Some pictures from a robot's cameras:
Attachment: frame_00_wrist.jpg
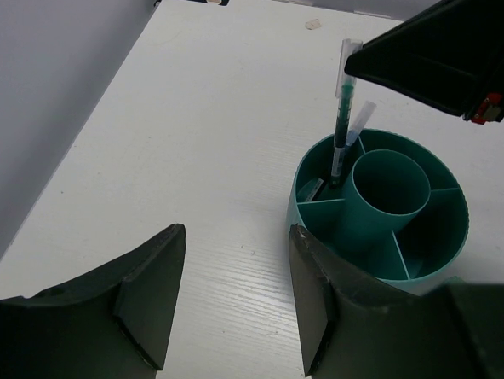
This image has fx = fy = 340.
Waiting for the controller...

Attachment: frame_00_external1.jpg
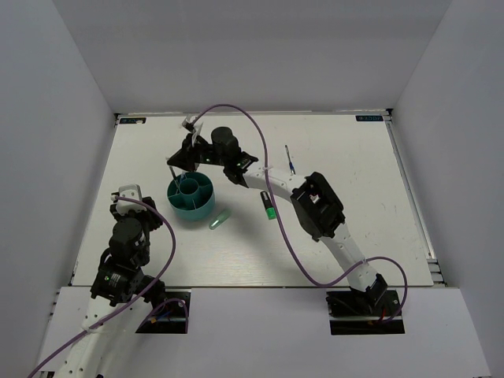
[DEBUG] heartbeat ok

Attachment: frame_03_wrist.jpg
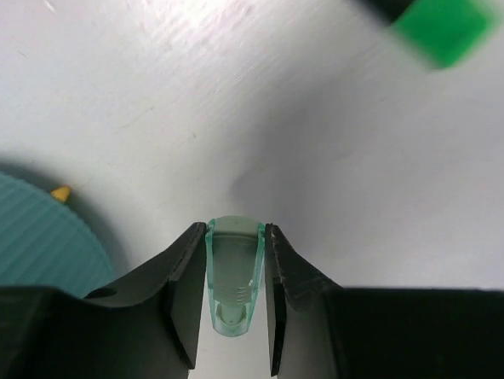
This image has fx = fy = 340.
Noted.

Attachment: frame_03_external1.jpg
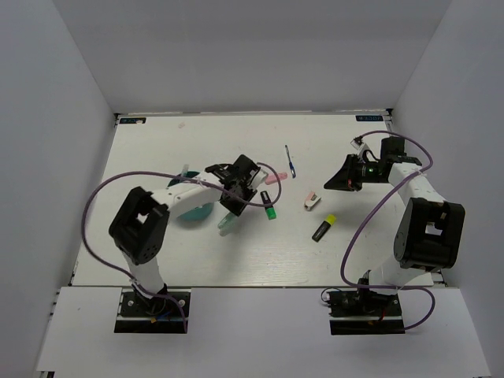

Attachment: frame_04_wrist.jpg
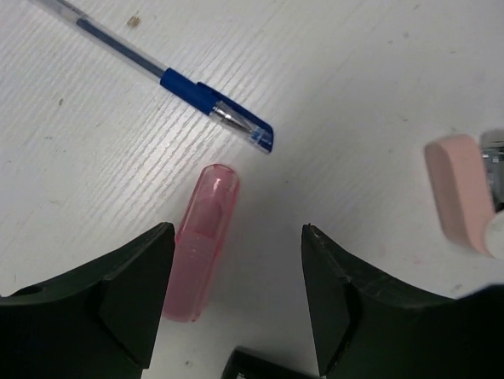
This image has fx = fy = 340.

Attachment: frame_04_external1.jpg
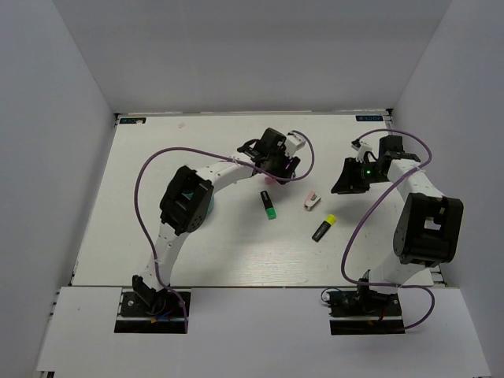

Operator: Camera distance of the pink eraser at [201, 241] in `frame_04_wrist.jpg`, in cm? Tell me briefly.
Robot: Close to 17.8 centimetres.
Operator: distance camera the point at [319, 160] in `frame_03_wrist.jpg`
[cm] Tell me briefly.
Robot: It's roughly 17.7 centimetres from the lens.
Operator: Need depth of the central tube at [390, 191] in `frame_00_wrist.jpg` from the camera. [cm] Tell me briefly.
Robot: It's about 30.7 centimetres away.
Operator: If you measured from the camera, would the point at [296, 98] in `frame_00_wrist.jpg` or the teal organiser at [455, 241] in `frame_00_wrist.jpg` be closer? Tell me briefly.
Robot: The teal organiser at [455, 241] in `frame_00_wrist.jpg`, I think.
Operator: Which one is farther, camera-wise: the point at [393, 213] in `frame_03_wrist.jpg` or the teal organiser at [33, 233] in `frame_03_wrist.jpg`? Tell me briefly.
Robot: the point at [393, 213] in `frame_03_wrist.jpg`
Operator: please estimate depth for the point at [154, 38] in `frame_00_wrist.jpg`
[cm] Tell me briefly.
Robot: 53.2 centimetres, roughly.
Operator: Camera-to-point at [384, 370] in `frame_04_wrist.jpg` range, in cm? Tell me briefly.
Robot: Its depth is about 6.2 centimetres.
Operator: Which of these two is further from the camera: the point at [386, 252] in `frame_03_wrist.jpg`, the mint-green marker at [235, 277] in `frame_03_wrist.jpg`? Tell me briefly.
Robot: Probably the point at [386, 252] in `frame_03_wrist.jpg`.
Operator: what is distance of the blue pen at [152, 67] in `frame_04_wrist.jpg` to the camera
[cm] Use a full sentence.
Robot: The camera is 17.1 centimetres from the blue pen at [152, 67] in `frame_04_wrist.jpg`.
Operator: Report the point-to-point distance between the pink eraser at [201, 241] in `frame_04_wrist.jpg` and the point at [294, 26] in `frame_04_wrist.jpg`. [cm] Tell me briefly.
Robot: I'd say 12.2 centimetres.
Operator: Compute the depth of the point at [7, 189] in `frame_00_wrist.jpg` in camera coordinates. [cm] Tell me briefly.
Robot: Approximately 37.9 centimetres.
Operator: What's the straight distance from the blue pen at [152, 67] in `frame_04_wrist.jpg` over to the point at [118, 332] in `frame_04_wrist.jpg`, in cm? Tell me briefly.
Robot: Around 13.2 centimetres.
